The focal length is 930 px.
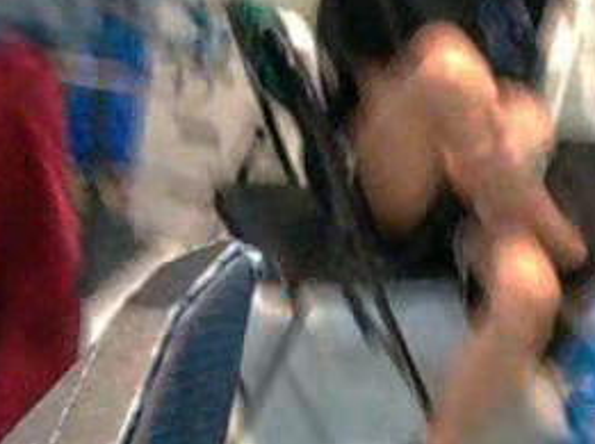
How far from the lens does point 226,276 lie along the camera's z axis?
101 mm

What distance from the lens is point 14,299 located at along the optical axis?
0.748 metres

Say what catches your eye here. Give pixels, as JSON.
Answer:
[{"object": "seated person", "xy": [463, 105]}]

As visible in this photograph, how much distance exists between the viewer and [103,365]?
0.085m

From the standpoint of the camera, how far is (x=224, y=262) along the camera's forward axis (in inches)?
3.99

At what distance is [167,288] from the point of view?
96 mm
